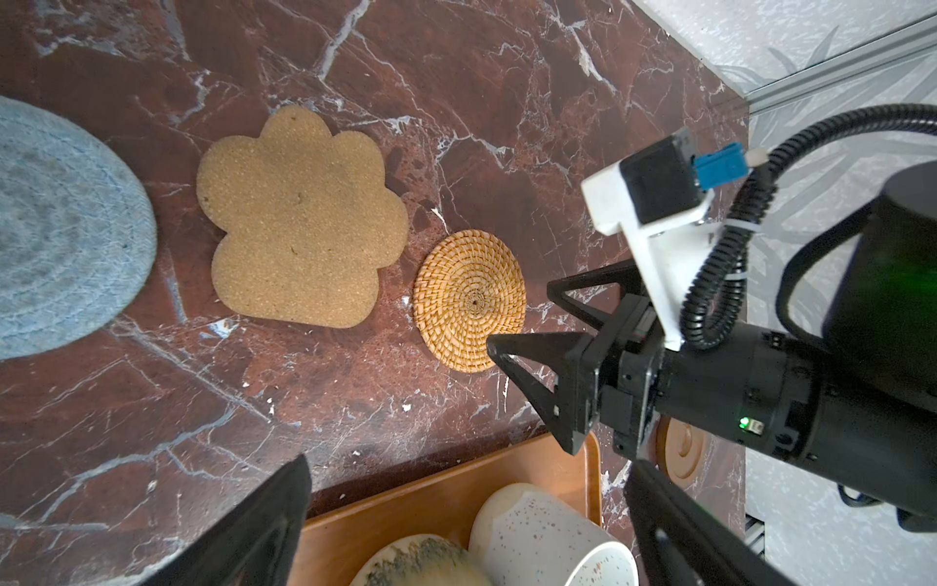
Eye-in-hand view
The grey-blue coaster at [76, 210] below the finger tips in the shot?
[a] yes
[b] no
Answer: b
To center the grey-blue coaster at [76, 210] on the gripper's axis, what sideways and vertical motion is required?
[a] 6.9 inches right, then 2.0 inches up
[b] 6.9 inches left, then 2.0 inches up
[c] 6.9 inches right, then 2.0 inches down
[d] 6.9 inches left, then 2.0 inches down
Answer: b
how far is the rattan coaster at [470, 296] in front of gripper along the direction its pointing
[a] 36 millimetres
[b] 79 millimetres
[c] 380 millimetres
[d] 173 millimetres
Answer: d
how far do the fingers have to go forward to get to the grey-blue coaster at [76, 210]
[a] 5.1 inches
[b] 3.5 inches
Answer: b
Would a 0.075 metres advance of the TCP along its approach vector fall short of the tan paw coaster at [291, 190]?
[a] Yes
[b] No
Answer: a
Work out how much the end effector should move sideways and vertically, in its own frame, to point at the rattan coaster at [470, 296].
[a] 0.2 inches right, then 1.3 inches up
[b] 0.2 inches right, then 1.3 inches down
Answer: b
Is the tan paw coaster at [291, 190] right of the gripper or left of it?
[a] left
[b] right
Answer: a
